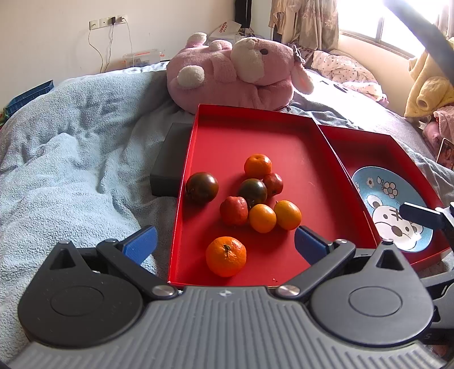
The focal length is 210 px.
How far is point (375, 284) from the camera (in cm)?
5.3
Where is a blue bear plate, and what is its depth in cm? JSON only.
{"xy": [389, 207], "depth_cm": 31.8}
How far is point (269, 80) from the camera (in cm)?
50.2
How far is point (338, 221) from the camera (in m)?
0.265
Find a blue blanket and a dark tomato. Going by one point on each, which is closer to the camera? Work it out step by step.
Blue blanket: at (71, 158), depth ≈ 31.1 cm
Dark tomato: at (202, 187), depth ≈ 25.0 cm
Compare the depths: 25.0 < 31.1
Closer to the camera: dark tomato
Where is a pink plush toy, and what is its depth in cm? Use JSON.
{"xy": [238, 74], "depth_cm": 48.7}
